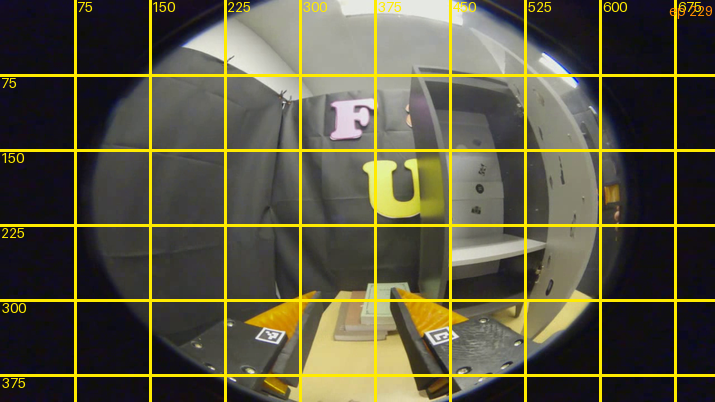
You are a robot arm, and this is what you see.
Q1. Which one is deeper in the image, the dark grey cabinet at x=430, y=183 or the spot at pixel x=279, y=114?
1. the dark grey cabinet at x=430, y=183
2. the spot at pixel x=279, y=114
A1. 2

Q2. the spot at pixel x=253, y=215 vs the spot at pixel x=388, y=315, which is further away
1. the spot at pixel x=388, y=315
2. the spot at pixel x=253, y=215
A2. 2

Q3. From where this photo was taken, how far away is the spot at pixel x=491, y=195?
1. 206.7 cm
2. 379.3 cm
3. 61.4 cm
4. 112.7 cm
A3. 3

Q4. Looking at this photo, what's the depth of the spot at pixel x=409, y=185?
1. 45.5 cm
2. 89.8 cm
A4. 2

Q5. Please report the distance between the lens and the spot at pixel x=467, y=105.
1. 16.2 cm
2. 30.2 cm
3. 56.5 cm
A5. 3

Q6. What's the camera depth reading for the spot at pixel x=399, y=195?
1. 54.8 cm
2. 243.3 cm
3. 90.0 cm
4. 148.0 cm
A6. 3

